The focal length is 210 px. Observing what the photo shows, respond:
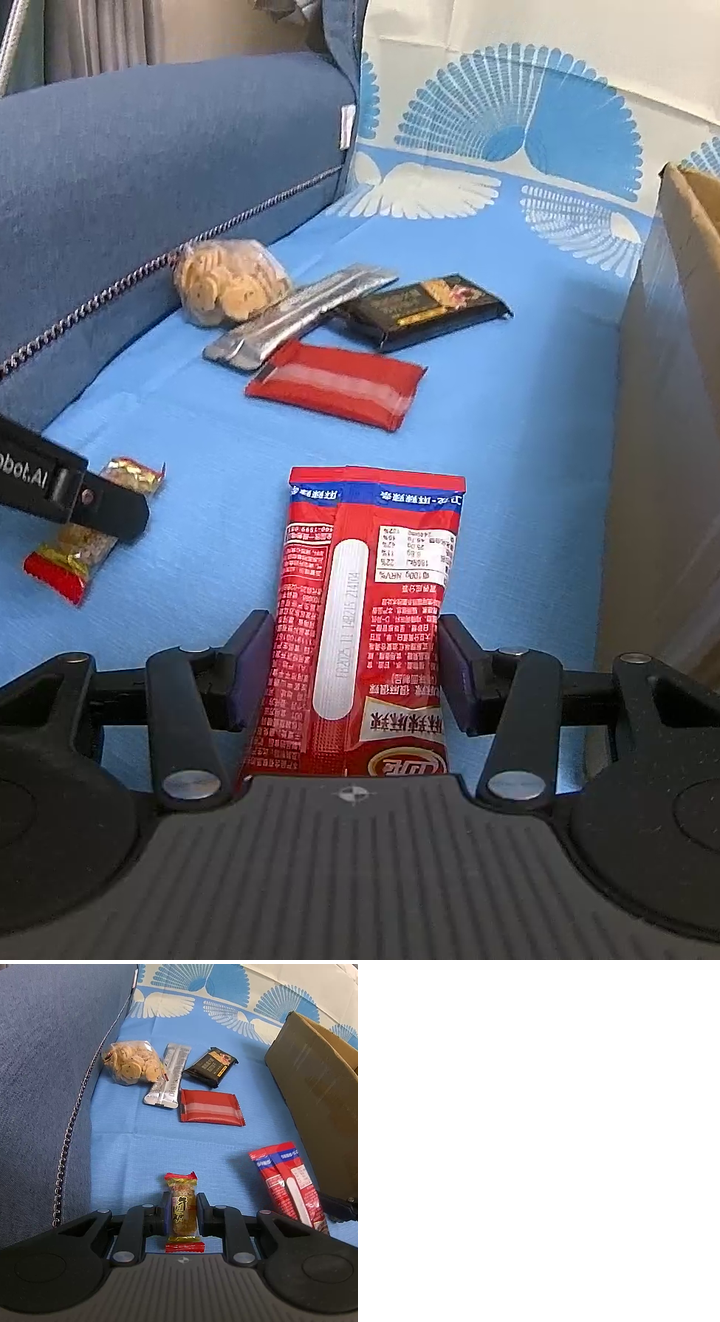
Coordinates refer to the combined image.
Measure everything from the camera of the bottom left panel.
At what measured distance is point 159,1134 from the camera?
217 millimetres

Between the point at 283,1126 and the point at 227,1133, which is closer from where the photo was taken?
the point at 227,1133

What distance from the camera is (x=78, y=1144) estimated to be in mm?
163

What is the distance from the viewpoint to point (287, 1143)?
203mm

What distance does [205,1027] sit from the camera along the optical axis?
41.5 centimetres

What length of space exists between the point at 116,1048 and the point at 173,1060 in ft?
0.293

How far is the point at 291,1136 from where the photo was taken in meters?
0.268

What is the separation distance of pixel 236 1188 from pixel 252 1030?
47.6 cm

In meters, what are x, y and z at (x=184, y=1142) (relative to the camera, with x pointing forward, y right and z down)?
(0.218, 0.005, -0.001)

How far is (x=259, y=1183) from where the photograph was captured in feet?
0.680

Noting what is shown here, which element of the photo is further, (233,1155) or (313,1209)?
(233,1155)

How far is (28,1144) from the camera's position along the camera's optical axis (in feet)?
0.303

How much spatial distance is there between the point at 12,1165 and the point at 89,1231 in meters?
0.053

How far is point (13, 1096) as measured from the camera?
0.252 feet

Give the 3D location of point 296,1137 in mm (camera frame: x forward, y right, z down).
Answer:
(269, 175, -8)

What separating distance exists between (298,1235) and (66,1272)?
0.287ft

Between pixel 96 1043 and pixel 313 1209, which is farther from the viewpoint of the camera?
pixel 96 1043
